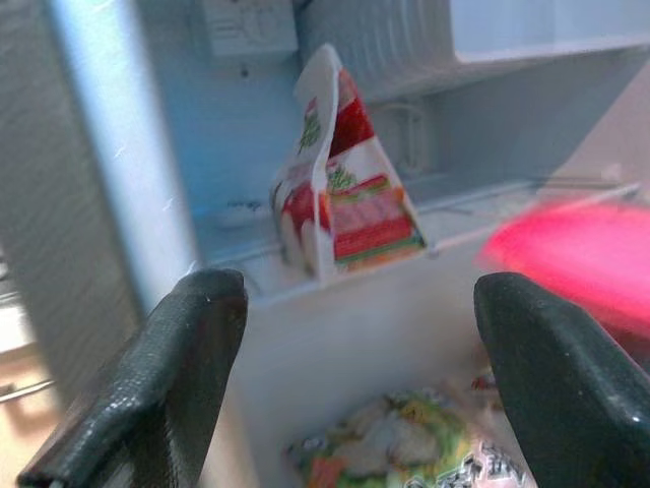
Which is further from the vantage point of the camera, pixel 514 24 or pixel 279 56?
pixel 279 56

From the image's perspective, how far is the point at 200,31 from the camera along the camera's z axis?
0.374 metres

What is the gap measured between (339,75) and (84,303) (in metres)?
0.158

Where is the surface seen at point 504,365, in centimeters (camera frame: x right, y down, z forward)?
(3.7, 2.6, 8.7)

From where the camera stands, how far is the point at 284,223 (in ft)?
0.813

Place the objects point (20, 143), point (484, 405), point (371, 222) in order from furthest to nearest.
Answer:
1. point (484, 405)
2. point (371, 222)
3. point (20, 143)

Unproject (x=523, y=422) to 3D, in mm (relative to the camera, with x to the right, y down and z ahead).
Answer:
(37, 34, 79)

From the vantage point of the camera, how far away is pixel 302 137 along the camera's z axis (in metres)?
0.245

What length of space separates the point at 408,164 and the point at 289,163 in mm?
298

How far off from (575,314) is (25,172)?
0.121 metres

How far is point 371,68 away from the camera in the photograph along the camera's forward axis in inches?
12.92

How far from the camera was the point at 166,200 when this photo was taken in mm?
108

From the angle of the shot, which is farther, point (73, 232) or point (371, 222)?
point (371, 222)

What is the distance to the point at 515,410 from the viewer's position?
82 millimetres

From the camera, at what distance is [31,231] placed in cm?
9.8

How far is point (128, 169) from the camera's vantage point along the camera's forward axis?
101 mm

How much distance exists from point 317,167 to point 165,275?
120 millimetres

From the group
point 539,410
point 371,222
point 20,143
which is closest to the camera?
point 539,410

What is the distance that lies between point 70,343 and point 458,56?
0.247 m

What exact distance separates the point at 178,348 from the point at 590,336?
66mm

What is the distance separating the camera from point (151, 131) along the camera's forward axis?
10.6 cm

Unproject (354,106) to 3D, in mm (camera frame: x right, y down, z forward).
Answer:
(13, -71, 209)
